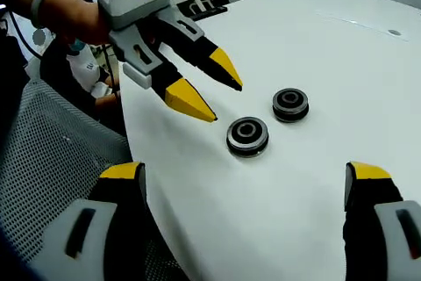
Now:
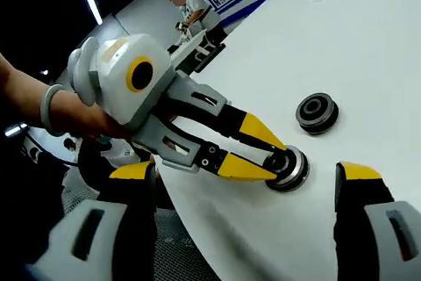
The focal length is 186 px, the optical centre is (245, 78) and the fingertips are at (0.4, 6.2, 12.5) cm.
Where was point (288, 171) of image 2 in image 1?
[249, 139]
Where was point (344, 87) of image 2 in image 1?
[320, 95]
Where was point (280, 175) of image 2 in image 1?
[241, 139]
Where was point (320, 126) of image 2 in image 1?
[289, 116]
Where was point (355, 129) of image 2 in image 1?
[320, 130]
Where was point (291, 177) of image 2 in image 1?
[249, 146]
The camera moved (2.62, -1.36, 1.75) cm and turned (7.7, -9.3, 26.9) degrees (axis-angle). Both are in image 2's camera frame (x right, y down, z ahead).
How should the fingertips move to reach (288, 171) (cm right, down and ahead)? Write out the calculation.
In image 1: (249, 139)
Lens distortion: too large to triangulate
Depth by eye ≈ 13.8 cm
Right of the camera ≈ 3.5 cm
Down from the camera ≈ 7.7 cm
Offset = (right, down, depth) - fingertips = (3.5, 7.7, 13.8) - (0.4, 6.2, 12.5) = (3.1, 1.5, 1.3) cm
If I closed now, would that point be between the fingertips? maybe
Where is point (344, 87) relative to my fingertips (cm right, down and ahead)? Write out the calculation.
In image 1: (320, 95)
Lens distortion: too large to triangulate
Depth by eye ≈ 19.2 cm
Right of the camera ≈ 11.3 cm
Down from the camera ≈ 1.0 cm
Offset = (right, down, depth) - fingertips = (11.3, 1.0, 19.2) - (0.4, 6.2, 12.5) = (10.9, -5.2, 6.7) cm
If I closed now, would that point be between the fingertips? no
